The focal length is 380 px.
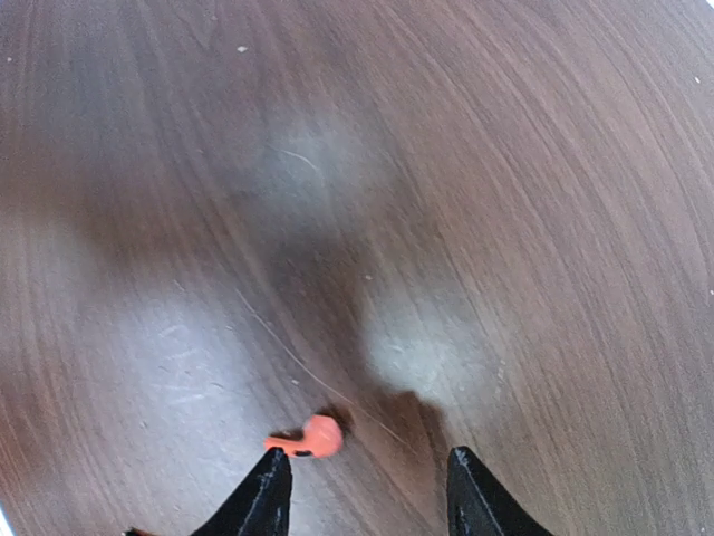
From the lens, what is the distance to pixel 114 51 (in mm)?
181

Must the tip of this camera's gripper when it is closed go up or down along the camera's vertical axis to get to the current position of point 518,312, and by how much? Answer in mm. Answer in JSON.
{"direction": "up", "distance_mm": 35}

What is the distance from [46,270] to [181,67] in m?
0.14

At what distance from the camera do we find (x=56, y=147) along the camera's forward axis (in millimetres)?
171

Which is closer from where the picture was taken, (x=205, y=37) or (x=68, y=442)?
(x=68, y=442)

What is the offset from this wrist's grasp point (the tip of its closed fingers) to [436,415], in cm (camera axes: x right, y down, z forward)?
(2.9, 0.7, 5.4)

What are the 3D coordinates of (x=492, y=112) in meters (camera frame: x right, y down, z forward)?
(0.063, -0.075, 0.167)

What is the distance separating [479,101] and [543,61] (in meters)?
0.05

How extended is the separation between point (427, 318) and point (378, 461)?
6.4 cm

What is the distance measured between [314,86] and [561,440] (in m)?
0.20

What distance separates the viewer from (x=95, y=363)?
0.15m

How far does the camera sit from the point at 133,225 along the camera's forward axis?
16.2 cm

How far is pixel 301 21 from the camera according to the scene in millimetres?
179

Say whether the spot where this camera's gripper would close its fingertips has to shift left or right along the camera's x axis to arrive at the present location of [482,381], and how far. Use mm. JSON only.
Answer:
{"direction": "right", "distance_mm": 48}

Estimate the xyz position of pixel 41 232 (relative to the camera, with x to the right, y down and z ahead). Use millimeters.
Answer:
(-184, -19, 163)

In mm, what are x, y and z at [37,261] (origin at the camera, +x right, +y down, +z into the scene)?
(-185, -2, 160)

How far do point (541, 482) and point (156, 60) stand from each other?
11.84 inches

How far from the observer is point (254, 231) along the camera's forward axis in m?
0.16

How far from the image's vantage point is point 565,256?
0.15 m

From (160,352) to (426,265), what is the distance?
125 millimetres

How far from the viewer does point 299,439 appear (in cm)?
14.5

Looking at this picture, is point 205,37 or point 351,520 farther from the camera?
point 205,37

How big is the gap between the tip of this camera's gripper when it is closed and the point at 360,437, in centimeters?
5.5

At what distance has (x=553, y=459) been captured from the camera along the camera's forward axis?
5.53 inches

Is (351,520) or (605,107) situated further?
(605,107)
